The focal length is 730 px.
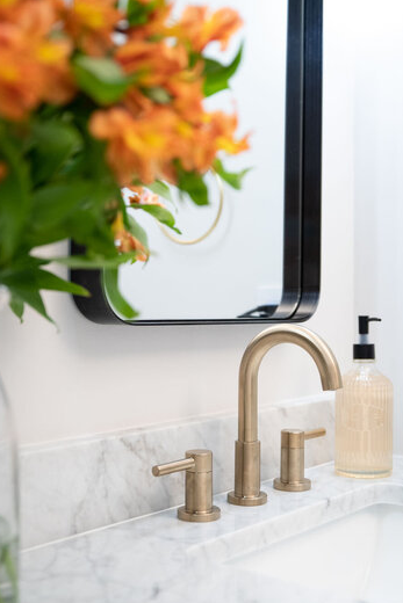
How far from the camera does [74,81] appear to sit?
41 centimetres

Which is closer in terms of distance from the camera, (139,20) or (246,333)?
(139,20)

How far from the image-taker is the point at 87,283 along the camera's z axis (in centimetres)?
82

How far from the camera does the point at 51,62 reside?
1.23 feet

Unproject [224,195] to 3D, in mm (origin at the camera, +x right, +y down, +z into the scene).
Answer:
(33, -150, 1027)

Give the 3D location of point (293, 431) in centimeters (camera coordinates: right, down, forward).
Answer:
(13, 18, 99)

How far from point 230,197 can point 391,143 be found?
1.47 feet

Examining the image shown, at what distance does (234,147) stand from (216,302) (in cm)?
53

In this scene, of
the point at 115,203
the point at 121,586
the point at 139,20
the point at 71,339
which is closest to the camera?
the point at 139,20

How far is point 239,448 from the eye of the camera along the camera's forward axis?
0.92 m

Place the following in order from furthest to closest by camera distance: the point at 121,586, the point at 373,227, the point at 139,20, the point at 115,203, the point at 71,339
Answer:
the point at 373,227
the point at 71,339
the point at 121,586
the point at 115,203
the point at 139,20

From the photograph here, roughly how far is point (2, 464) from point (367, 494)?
0.65 meters

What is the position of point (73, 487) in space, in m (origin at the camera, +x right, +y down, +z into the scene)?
(-0.14, 0.20, 0.78)

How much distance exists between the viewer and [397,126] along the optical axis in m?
1.32

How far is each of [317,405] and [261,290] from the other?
22cm

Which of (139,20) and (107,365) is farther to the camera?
(107,365)

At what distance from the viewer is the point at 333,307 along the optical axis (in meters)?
1.28

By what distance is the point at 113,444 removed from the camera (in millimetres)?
826

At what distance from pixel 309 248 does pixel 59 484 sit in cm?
58

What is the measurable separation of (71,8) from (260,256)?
70 centimetres

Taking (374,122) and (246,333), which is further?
(374,122)

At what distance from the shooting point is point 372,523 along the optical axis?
1.01m

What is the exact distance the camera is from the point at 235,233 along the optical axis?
3.44 ft
